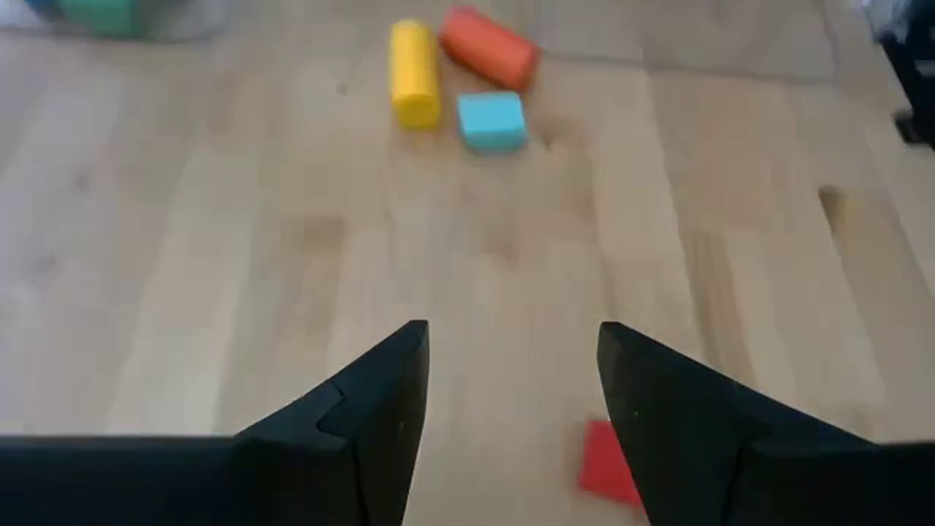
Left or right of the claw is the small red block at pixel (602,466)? right
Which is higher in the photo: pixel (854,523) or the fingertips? the fingertips
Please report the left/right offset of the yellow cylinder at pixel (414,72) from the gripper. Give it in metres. left 0.044 m
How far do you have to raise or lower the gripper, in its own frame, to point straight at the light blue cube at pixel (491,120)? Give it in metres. up 0.042 m
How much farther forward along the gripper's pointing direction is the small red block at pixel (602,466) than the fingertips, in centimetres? approx. 6.1 cm
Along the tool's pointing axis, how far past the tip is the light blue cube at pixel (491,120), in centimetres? approx. 18.8 cm
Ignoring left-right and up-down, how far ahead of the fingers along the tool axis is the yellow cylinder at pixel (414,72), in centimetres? approx. 19.9 cm
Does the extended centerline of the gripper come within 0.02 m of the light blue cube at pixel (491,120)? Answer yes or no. no
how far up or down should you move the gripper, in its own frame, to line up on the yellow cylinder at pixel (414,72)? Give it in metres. up 0.068 m
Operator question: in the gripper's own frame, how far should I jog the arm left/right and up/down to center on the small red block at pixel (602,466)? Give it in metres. right 0.045 m, down 0.091 m
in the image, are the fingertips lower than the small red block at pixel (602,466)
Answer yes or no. no
